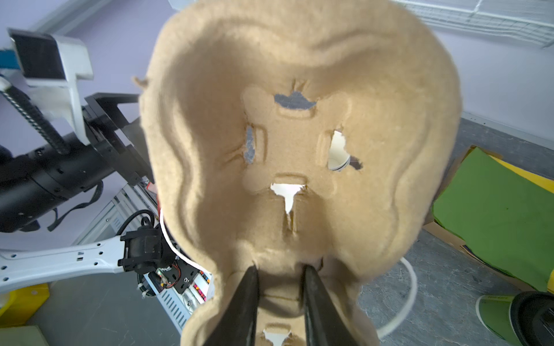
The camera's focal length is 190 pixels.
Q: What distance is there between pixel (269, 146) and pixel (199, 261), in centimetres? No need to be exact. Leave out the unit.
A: 5
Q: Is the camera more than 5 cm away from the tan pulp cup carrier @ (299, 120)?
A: yes
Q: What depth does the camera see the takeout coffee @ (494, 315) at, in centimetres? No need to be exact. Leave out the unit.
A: 32
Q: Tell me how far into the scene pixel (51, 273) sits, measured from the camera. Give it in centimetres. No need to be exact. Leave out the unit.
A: 35
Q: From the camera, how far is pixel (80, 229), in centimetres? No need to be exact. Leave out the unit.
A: 63
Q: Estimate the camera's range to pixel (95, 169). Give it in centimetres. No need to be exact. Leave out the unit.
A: 22
